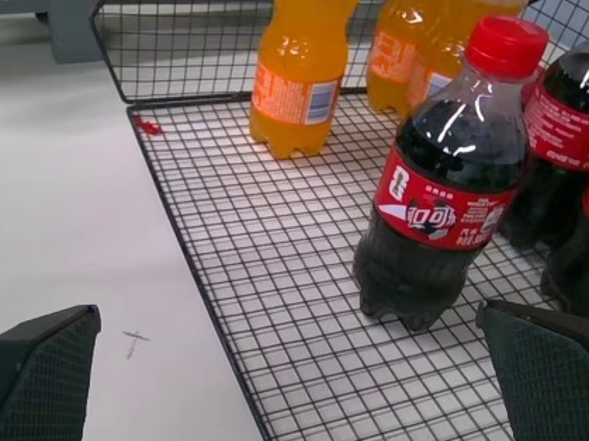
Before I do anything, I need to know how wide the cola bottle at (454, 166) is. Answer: It's about 5.8 cm across.
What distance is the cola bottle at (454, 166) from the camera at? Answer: Approximately 24.6 cm.
